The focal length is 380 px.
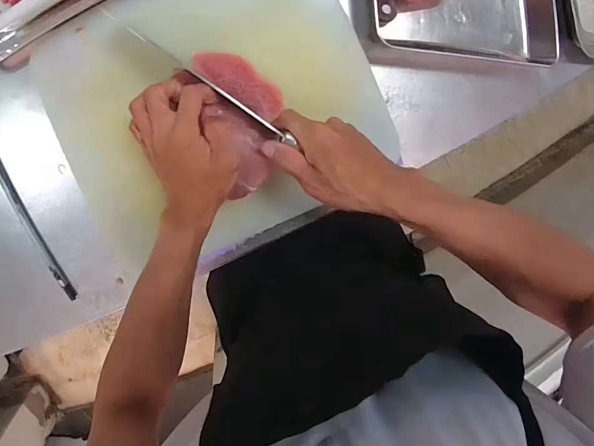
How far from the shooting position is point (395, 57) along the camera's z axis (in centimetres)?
47.0

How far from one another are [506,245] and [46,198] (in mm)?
549

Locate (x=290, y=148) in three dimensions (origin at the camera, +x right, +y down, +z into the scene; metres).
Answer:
(-0.006, -0.070, 0.357)

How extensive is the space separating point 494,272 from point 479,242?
34mm

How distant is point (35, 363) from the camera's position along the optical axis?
1429 millimetres

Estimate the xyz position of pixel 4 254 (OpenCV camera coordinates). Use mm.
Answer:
(-430, 61, 447)

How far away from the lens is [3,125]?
40.2 centimetres

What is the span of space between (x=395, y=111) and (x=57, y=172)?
1.521ft

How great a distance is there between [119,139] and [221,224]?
0.559ft

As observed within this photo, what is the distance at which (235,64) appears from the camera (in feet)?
1.32

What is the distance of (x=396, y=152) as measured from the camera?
18.70 inches

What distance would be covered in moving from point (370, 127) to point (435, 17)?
0.20m

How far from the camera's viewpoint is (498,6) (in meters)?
0.46

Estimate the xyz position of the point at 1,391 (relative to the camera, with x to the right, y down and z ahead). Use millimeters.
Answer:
(-1213, 772, 1147)

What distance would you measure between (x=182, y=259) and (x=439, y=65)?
0.42 m

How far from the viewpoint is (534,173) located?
1.33m

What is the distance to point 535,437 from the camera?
156 millimetres

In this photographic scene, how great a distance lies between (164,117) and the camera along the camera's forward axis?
0.33 m
